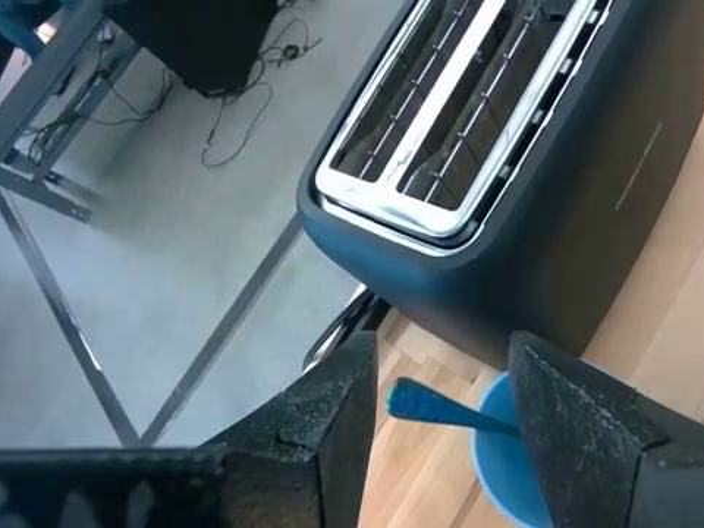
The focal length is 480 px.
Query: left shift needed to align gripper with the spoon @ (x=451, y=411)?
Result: No.
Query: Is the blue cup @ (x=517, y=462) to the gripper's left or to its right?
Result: right
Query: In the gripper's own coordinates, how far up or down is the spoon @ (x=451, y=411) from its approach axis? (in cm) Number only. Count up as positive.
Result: -8.1
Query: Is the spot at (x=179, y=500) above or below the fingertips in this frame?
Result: Below.
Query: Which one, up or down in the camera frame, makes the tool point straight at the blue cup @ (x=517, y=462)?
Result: down
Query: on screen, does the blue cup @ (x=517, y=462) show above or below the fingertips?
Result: Below.
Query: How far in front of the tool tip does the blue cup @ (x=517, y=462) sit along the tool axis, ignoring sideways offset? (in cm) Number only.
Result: 9.8
